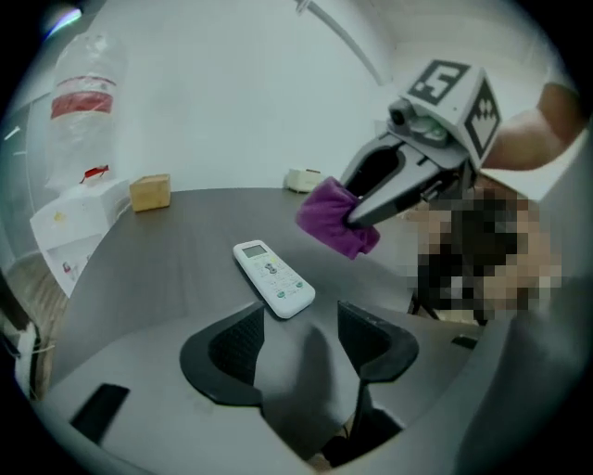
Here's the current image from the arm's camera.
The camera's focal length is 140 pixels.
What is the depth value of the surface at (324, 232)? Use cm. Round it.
Its depth is about 14 centimeters.

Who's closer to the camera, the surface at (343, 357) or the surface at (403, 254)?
The surface at (343, 357) sits closer.

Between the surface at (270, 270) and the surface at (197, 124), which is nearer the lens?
The surface at (270, 270) is nearer the lens.

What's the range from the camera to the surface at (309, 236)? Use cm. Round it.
About 31 centimeters from the camera.

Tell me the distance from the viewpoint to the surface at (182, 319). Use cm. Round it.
It's 11 centimeters away.

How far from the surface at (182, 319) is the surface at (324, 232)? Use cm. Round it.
18 centimeters

